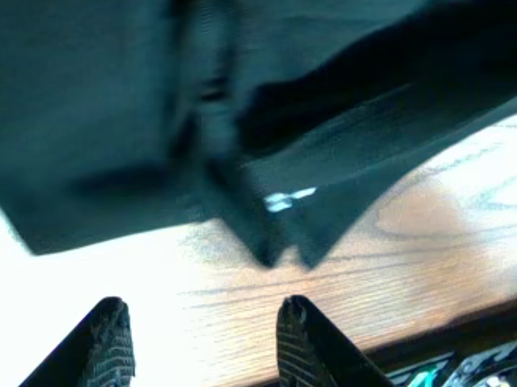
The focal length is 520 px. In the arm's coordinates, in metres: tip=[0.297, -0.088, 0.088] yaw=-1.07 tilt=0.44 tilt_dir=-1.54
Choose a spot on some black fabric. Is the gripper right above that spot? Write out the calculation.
Black fabric: at (227, 29)
Spot straight below the gripper: (87, 73)
Error right in the image ≈ 0.047 m
Error up in the image ≈ 0.009 m
Image right, in the arm's axes = (cos(yaw), sin(yaw)) = (cos(-1.07), sin(-1.07)) = (0.480, -0.877)
Image up, in the arm's axes = (-sin(yaw), cos(yaw)) = (0.877, 0.480)
Move = error right × image right + error up × image up = 0.047 × (0.480, -0.877) + 0.009 × (0.877, 0.480) = (0.030, -0.037) m
New position = tip + move = (0.297, -0.088) + (0.030, -0.037) = (0.327, -0.125) m
Length of the move = √(0.030² + (-0.037)²) = 0.048 m
Lined up (within 0.02 m)? 0.048 ≥ 0.02, so no
